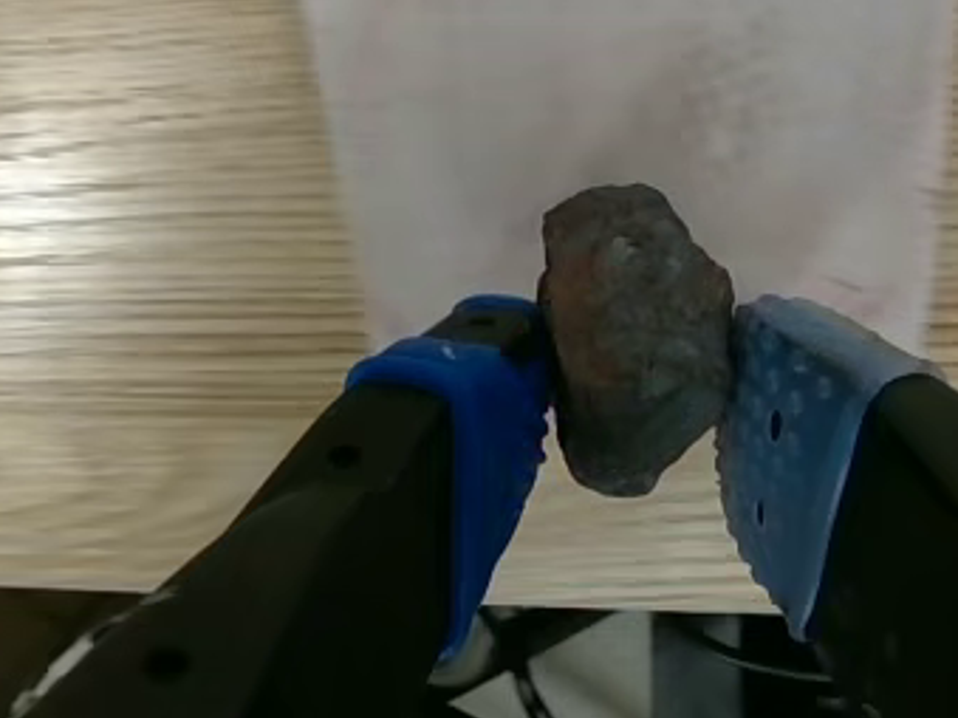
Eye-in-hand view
**Question:** Measured from the camera, what are the coordinates of the dark grey-brown lumpy mineral along x forward, y left, z up? Please use mm.
**Answer:** (128, -14, -1)

